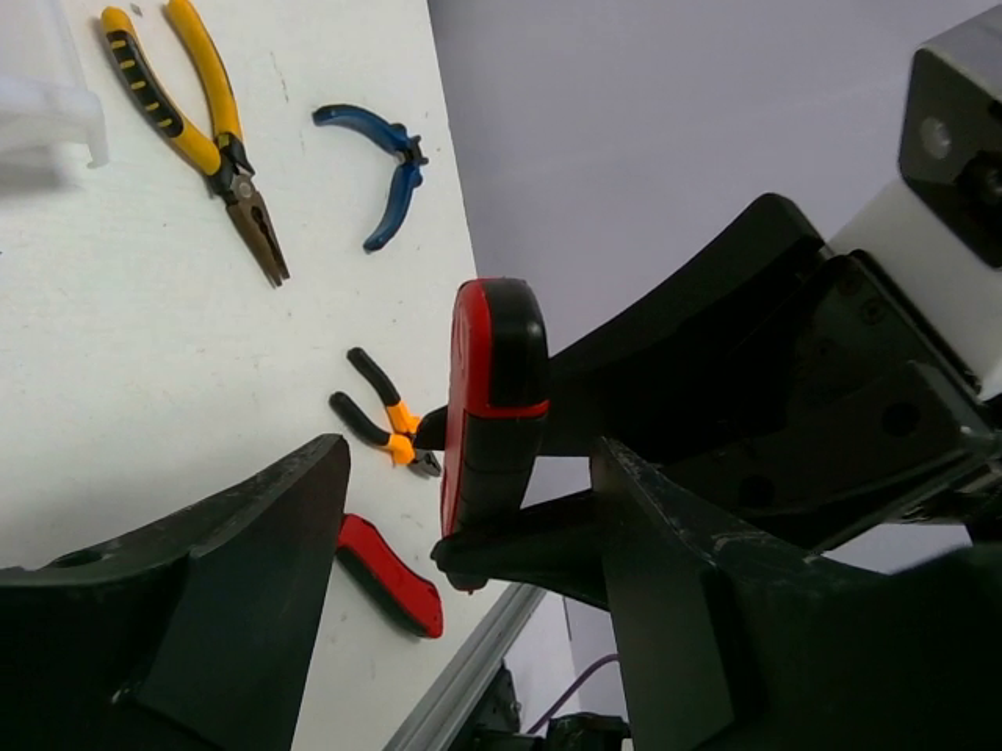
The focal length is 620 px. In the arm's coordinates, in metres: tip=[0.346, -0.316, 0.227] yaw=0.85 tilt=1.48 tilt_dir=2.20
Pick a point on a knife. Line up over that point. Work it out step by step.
Knife: at (493, 407)
Spot straight below the gripper: (454, 452)
Gap right in the image: about -0.029 m (measured parallel to the ground, though from here the point appears right of the landing spot)
Gap up in the image: about -0.004 m
Image right, in the arm's axes = (cos(yaw), sin(yaw)) = (cos(0.85), sin(0.85)) = (0.660, 0.751)
Image up, in the arm's axes = (-sin(yaw), cos(yaw)) = (-0.751, 0.660)
Move = gap right * image right + gap up * image up = -0.029 * (0.660, 0.751) + (-0.004) * (-0.751, 0.660) = (-0.016, -0.024) m
Goal = tip + move = (0.346, -0.316) + (-0.016, -0.024) = (0.330, -0.340) m
Length of the move = sqrt((-0.016)^2 + (-0.024)^2) = 0.029 m
Lined up before the move (within 0.02 m)? 0.029 >= 0.02, so no
